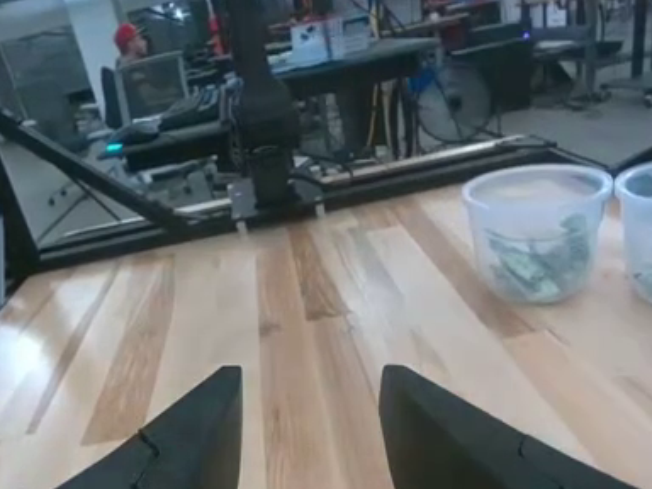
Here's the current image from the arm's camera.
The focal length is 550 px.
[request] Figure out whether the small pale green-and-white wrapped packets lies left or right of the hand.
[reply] Right
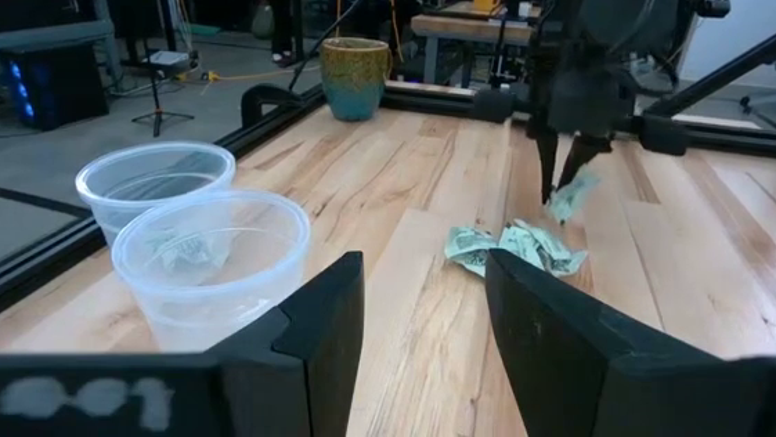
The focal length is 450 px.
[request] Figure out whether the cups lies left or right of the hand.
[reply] Left
